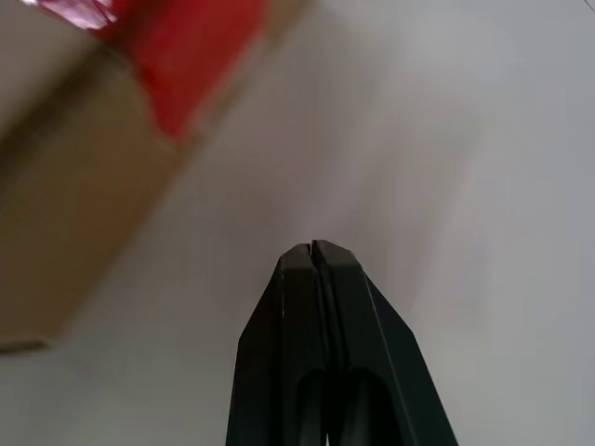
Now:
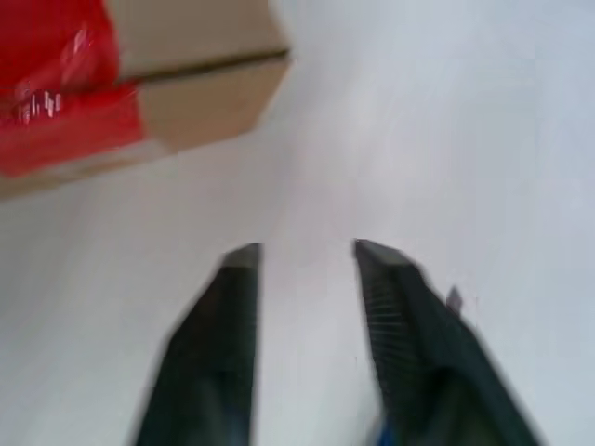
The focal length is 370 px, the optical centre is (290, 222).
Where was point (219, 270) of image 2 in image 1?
on the gripper
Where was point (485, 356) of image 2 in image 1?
on the gripper
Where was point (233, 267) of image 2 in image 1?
on the gripper
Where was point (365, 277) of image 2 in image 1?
on the gripper
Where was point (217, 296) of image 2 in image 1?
on the gripper
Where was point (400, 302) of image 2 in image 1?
on the gripper
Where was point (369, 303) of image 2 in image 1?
on the gripper
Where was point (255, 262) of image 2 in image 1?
on the gripper
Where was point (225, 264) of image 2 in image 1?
on the gripper
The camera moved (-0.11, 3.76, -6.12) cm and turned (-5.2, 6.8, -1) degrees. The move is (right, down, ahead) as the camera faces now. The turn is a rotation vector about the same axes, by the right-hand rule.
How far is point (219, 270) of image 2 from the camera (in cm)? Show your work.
Same point in image 1: it moves with the camera, so can't triangulate
Depth by eye: about 7.8 cm
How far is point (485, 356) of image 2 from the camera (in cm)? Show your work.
Same point in image 1: it moves with the camera, so can't triangulate
Depth by eye: about 6.2 cm
